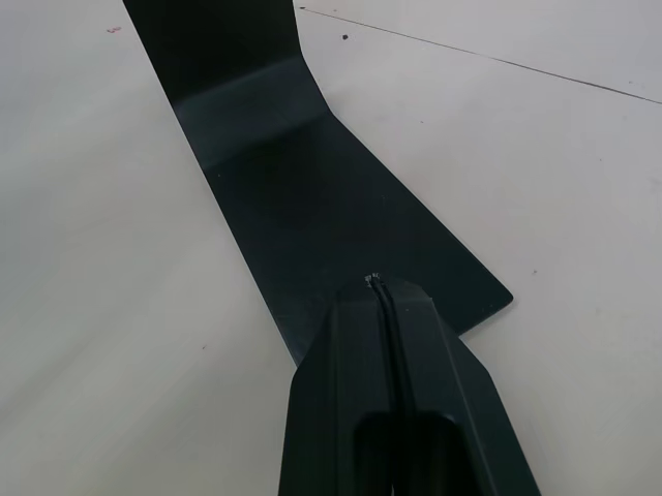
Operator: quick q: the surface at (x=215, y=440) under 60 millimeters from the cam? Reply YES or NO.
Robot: NO
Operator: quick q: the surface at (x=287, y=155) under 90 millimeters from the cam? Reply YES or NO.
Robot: NO
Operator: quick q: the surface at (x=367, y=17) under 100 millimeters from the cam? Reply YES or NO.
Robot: NO
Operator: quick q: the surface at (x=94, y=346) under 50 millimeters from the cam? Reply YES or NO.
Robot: NO
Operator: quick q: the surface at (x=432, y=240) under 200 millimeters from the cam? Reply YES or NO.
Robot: YES
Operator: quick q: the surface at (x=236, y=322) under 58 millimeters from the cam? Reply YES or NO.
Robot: NO
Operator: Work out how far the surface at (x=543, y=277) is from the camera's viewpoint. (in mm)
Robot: 106 millimeters
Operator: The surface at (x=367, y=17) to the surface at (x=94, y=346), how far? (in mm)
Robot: 181 millimeters
